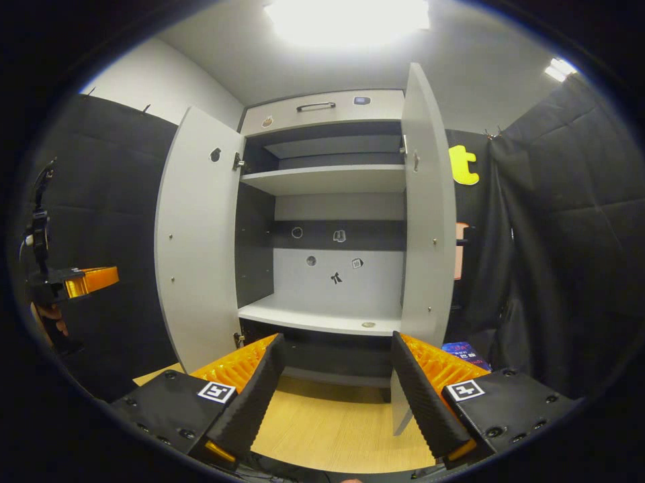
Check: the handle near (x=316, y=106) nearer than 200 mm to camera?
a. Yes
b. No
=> b.
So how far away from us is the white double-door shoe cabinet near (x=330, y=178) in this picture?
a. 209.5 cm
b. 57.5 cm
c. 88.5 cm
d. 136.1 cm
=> b.
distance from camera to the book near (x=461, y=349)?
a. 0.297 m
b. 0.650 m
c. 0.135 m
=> b.
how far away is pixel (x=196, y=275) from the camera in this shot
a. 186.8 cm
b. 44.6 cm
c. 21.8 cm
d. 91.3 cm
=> b.
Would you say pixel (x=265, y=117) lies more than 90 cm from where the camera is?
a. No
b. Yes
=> a.
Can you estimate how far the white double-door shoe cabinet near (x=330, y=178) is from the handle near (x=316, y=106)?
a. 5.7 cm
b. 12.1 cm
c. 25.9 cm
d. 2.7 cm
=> c.
